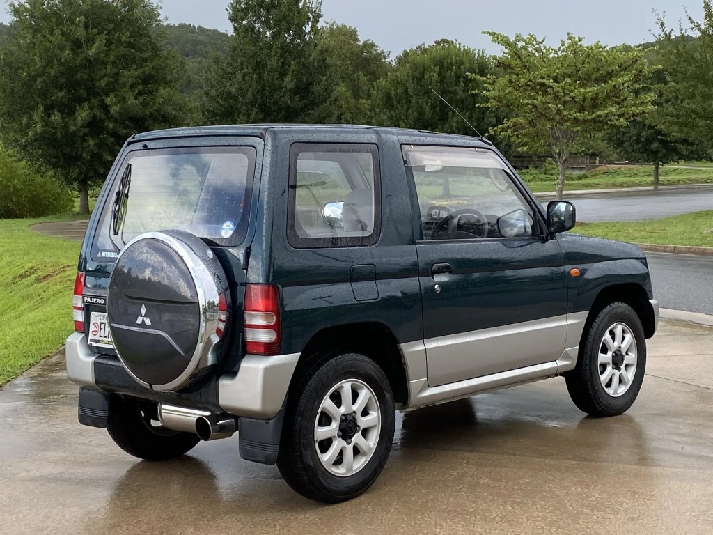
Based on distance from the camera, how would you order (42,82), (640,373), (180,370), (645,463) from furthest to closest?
(42,82)
(640,373)
(645,463)
(180,370)

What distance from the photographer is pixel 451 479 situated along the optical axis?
16.6 feet

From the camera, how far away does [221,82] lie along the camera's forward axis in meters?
42.8

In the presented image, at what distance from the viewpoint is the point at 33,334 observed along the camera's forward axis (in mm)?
11258

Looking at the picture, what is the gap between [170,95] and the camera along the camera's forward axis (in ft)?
123

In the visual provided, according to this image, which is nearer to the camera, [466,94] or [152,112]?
[152,112]

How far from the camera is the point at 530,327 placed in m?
5.71

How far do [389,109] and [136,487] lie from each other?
5422 centimetres

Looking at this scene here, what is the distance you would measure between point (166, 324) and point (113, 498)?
1.09m

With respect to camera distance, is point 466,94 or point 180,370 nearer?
point 180,370

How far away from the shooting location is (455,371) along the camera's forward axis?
5293 mm

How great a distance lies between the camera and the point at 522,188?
233 inches

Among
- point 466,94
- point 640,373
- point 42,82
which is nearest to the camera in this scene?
point 640,373

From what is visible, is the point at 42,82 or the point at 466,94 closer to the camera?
the point at 42,82

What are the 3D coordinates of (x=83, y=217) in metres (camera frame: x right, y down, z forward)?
(-10.63, -1.94, 36.00)

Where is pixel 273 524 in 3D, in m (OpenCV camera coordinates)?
(-0.40, 1.24, 4.45)

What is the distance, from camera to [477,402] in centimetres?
689

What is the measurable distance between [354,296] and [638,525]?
68.4 inches

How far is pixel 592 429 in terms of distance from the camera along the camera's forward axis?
6.08m

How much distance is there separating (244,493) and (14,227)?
27.3 metres

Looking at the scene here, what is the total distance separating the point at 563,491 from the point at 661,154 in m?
49.7

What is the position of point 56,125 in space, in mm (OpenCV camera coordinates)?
(-11544, -5457, 35656)

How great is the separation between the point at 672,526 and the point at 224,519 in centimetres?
213
